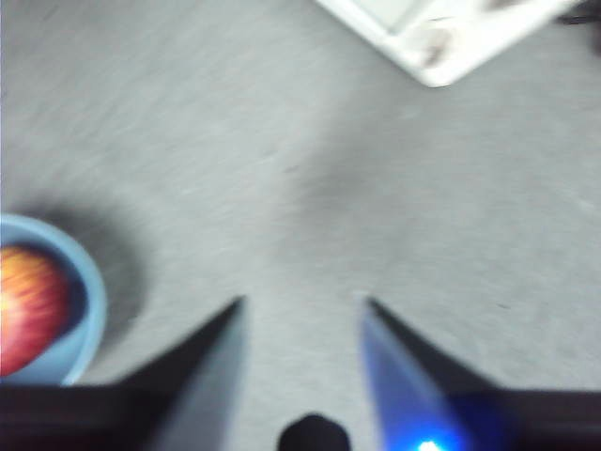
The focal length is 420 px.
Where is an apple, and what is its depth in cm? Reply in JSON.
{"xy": [34, 298], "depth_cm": 24.4}
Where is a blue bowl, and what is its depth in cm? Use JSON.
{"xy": [66, 359], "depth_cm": 27.8}
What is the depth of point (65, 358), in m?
0.28
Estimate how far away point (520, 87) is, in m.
0.46
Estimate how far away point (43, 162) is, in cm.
31.1
